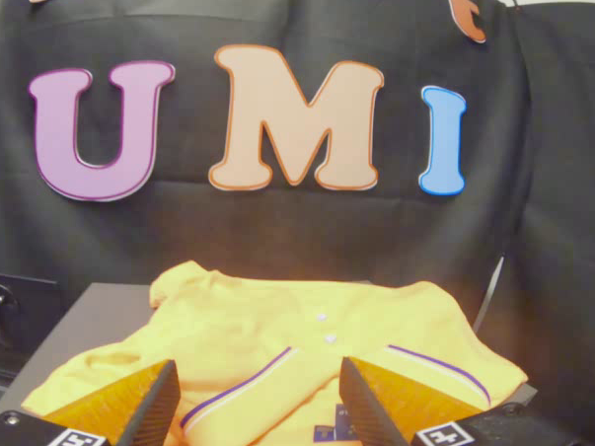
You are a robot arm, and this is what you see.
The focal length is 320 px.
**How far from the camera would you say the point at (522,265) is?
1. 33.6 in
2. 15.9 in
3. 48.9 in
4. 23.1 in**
1

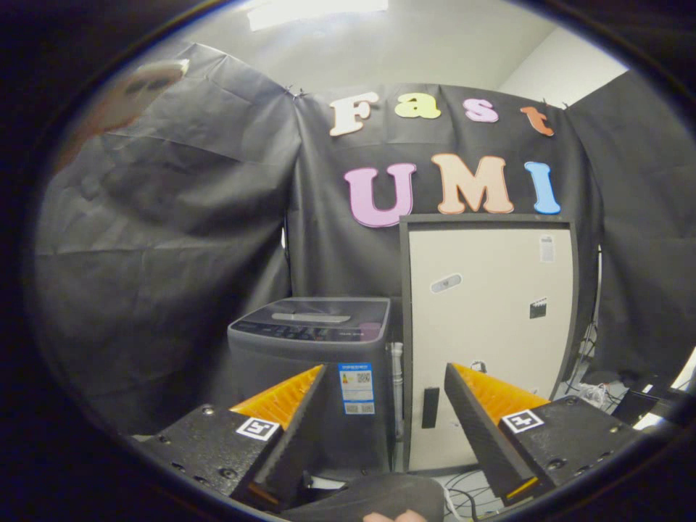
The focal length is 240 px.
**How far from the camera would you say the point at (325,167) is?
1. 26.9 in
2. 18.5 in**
1

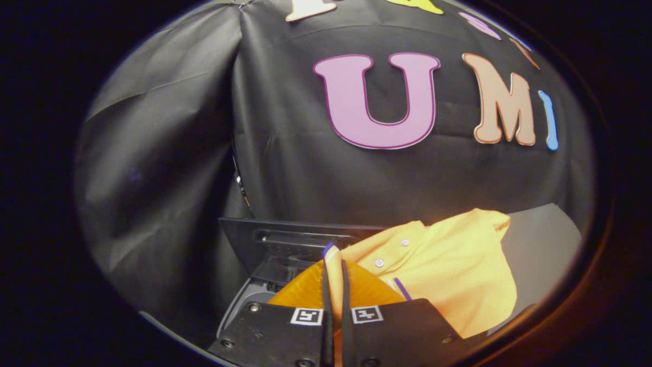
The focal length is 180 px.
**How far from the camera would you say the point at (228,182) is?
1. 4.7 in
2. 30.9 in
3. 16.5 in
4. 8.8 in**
3

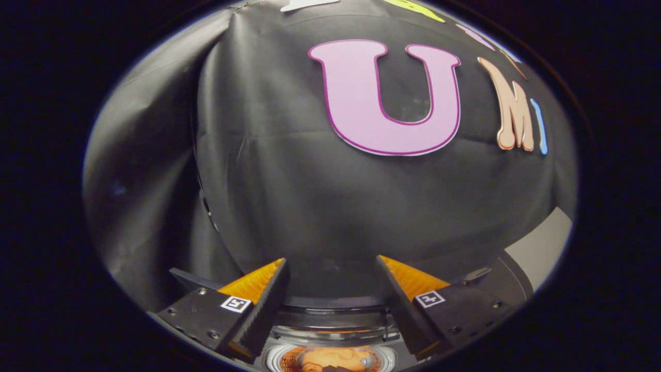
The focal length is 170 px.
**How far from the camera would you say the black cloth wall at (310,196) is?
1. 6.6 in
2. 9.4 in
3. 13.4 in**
3

